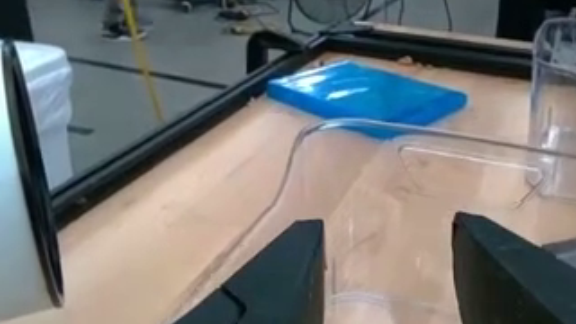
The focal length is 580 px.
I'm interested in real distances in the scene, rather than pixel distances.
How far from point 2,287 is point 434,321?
0.223 meters

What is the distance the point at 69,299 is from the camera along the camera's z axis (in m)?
0.352

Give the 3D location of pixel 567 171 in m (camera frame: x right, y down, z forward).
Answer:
(0.237, 0.008, 0.477)

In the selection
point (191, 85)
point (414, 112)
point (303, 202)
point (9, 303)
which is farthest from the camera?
point (191, 85)

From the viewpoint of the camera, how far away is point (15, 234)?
0.201 meters

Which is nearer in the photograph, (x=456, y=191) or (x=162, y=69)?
(x=456, y=191)

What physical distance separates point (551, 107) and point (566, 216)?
0.733 feet

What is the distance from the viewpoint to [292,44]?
74.3 cm

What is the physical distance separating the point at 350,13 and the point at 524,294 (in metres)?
3.550

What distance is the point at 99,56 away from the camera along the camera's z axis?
318.9cm

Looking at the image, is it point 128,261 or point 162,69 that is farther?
point 162,69

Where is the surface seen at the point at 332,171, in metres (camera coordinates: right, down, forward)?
(0.038, 0.008, 0.488)

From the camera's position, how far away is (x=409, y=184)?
1.537 feet

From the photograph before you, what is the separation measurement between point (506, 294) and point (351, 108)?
501 mm

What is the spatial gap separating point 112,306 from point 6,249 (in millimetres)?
154

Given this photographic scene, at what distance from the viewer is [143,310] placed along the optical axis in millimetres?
343

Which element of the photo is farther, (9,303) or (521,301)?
(9,303)

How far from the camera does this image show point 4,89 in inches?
8.08

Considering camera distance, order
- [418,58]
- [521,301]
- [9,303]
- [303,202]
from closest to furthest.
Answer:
[521,301] → [9,303] → [303,202] → [418,58]

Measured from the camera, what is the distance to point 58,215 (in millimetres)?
417

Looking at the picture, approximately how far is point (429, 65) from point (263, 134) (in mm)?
288

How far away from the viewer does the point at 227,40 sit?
11.396 ft

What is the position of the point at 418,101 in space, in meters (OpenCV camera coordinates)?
(0.134, -0.062, 0.589)
